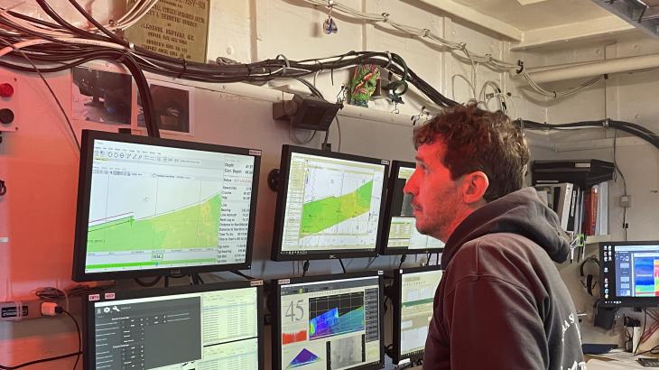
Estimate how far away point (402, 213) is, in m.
2.52
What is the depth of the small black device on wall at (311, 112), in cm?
219.5
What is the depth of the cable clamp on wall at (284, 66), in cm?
223.4
